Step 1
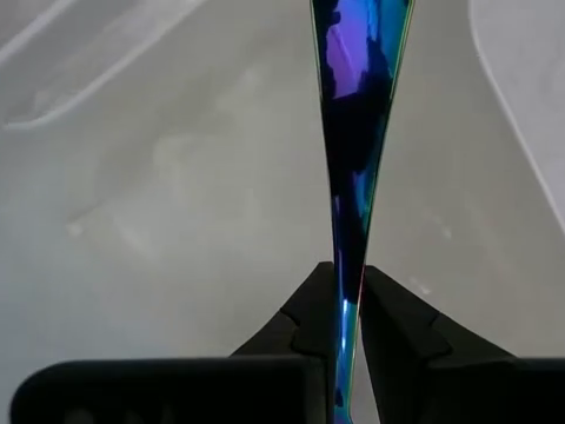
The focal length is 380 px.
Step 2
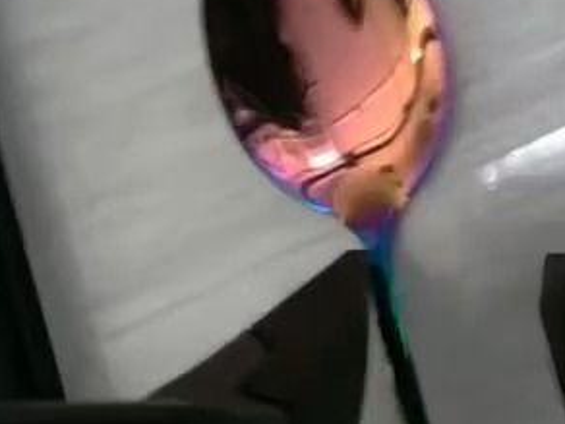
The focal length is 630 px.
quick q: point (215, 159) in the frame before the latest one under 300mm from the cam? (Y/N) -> Y
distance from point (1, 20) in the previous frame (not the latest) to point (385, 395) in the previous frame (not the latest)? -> 158mm
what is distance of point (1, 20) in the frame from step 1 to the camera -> 129mm
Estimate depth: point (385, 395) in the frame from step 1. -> 74mm
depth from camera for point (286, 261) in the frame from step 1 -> 165mm
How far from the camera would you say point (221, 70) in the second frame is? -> 107mm
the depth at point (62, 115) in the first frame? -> 140mm
